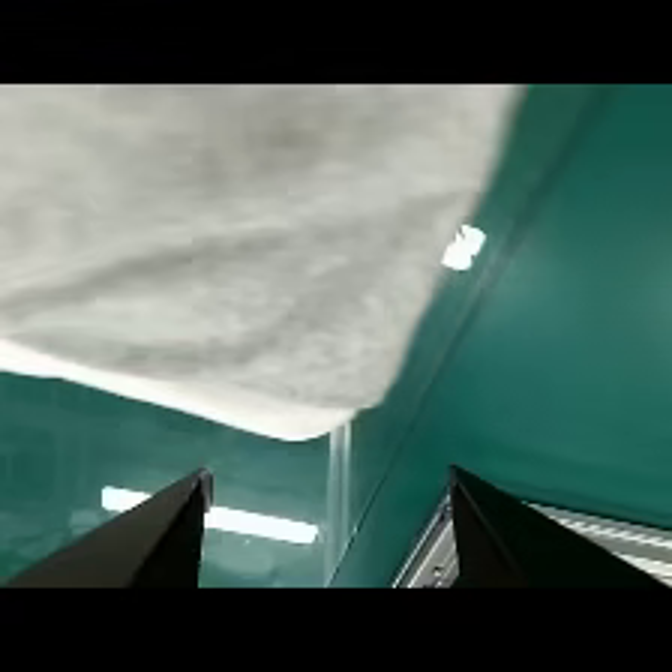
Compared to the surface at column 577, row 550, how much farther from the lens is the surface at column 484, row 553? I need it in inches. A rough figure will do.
1
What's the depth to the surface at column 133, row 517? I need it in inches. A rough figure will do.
5
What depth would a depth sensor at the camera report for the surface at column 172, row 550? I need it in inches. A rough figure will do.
5
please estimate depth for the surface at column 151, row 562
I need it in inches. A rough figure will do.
5
